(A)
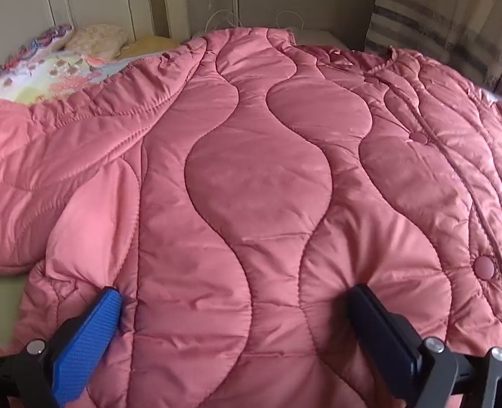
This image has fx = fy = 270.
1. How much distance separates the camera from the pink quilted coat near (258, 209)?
12.8 cm.
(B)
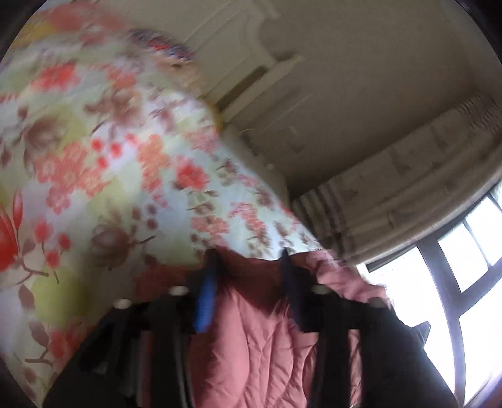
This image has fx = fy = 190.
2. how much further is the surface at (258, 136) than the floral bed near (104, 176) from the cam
91.3 cm.
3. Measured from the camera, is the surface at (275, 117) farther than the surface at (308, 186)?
No.
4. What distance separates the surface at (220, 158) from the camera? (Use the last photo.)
41.8 cm.
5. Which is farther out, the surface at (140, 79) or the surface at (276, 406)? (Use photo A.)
The surface at (140, 79).
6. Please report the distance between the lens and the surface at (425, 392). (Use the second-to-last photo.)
4.5 cm.
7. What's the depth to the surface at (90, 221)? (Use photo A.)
11.4 cm.
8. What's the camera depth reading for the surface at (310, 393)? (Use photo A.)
7.7 cm.
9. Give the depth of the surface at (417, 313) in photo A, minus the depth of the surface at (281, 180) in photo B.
-107.0 cm.
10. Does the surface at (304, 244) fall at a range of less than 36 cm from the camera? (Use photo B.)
No.
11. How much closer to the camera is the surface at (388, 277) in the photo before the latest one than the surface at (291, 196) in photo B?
122.7 cm.
